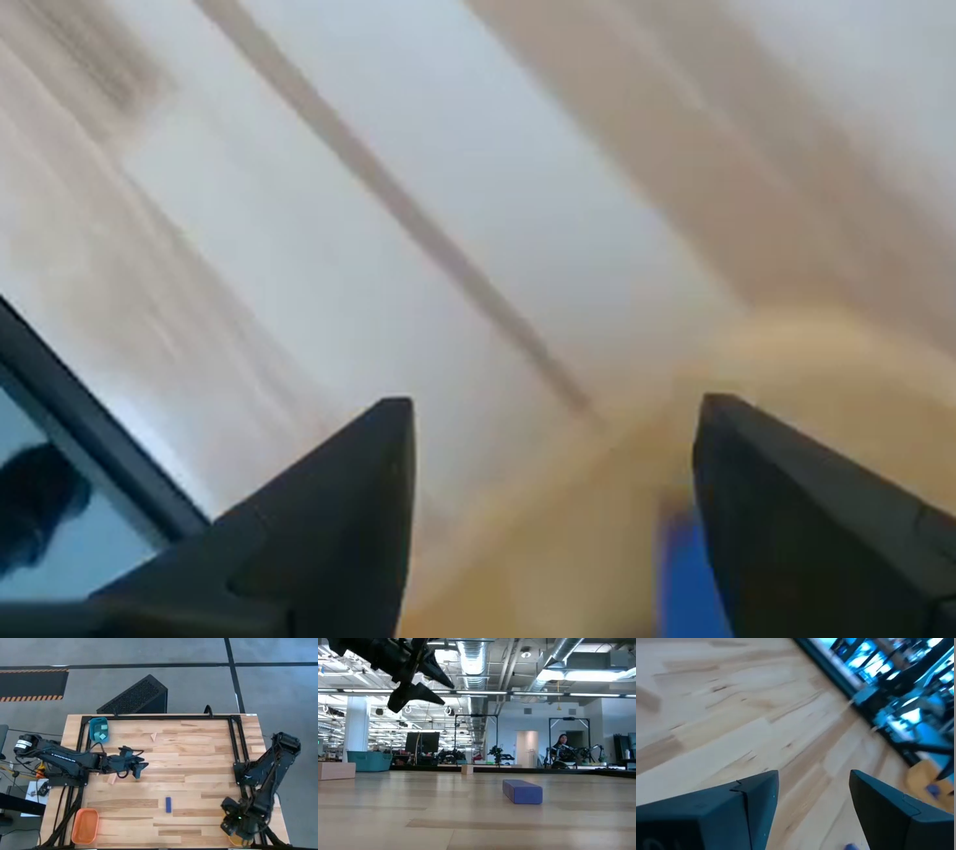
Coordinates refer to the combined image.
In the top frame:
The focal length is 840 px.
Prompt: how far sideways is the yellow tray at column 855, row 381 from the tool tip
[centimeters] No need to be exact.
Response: 7 cm to the right

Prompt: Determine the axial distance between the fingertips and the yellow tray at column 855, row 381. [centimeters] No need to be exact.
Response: 6 cm

